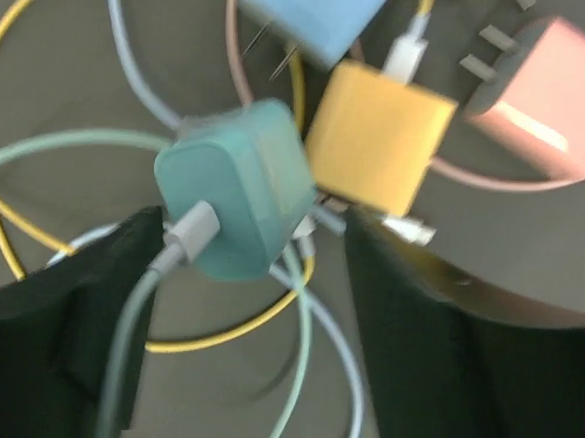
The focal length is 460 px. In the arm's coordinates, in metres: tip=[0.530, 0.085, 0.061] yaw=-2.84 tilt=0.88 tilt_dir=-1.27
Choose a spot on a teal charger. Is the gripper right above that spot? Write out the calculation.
Teal charger: pixel (241, 162)
Where the gripper would land: (252, 217)
Offset right in the image: about -0.002 m
Offset up in the image: about 0.017 m
Image right, in the arm's axes = (cos(yaw), sin(yaw)) = (cos(-2.84), sin(-2.84)) = (-0.955, -0.297)
Image up, in the arm's axes = (-sin(yaw), cos(yaw)) = (0.297, -0.955)
Move = offset right * image right + offset up * image up = -0.002 * (-0.955, -0.297) + 0.017 * (0.297, -0.955) = (0.007, -0.016) m
New position = tip + move = (0.530, 0.085) + (0.007, -0.016) = (0.537, 0.069) m
Distance to move = sqrt(0.007^2 + (-0.016)^2) = 0.017 m
Lined up (within 0.02 m)? 0.017 < 0.02, so yes
